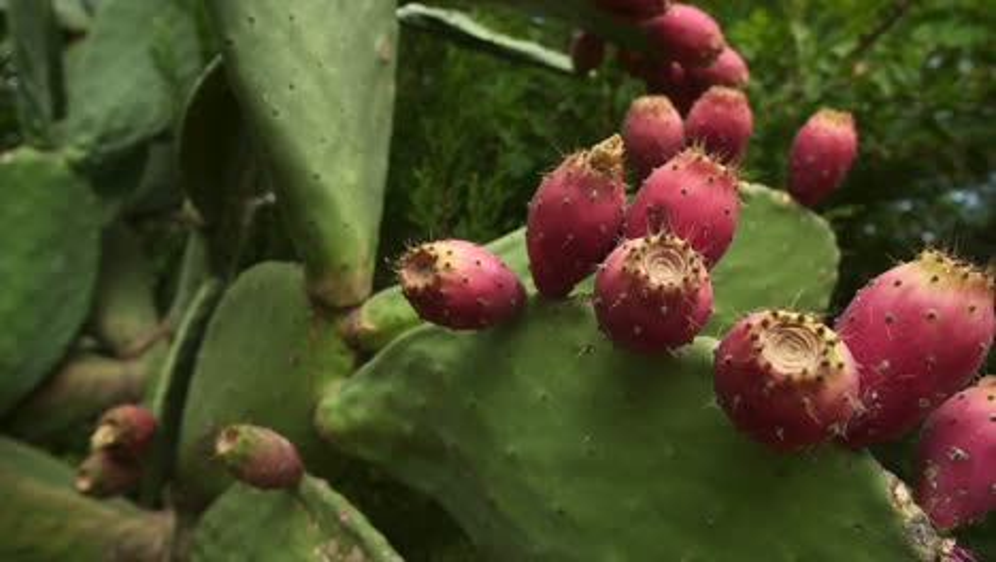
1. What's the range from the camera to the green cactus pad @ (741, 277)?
1.012 meters
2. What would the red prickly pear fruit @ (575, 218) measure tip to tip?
0.078 meters
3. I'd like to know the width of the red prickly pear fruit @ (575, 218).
0.041 meters
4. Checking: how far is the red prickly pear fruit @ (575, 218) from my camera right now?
0.833 meters
